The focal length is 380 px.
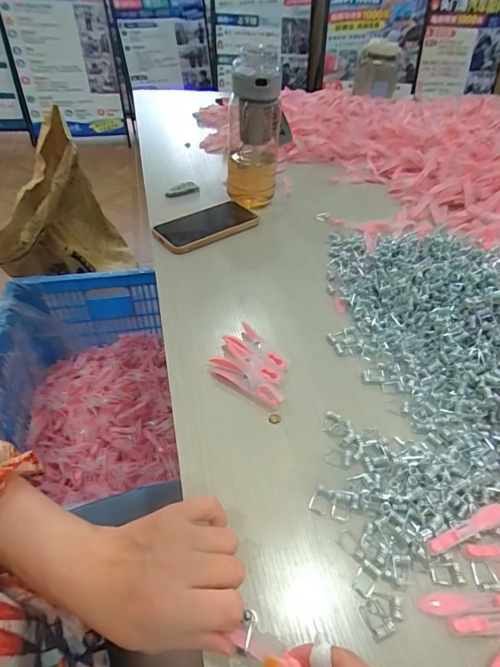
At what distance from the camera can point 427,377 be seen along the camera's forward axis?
0.400 metres

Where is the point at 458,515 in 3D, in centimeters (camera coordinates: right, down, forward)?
(17.1, 15.0, 30.3)

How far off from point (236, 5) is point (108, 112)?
95.0cm

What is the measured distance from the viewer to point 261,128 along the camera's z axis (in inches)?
23.46

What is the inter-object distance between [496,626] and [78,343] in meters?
1.148

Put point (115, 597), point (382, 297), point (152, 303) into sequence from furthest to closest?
1. point (152, 303)
2. point (382, 297)
3. point (115, 597)

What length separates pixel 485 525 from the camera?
289 mm

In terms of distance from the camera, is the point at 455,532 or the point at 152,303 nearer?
the point at 455,532

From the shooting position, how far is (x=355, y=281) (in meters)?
0.500

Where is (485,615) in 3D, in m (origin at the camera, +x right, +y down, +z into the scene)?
(0.165, 0.198, 0.256)

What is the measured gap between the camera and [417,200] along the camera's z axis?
2.235ft

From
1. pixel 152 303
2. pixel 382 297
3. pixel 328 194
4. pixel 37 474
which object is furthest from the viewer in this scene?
pixel 152 303

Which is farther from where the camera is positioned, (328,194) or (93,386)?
(93,386)

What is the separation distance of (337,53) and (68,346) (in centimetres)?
211.9

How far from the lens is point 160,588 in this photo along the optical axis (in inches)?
8.81

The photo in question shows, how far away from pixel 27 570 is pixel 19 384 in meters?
0.775

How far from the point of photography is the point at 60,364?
111.3 cm

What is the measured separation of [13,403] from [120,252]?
0.799 meters

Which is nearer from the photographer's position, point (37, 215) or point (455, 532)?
point (455, 532)

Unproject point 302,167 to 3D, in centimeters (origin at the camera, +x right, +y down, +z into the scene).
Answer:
(10.7, -33.3, 78.1)

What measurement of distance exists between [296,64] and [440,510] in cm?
273.8

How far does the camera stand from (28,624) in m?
0.254

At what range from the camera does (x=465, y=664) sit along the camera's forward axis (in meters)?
0.241
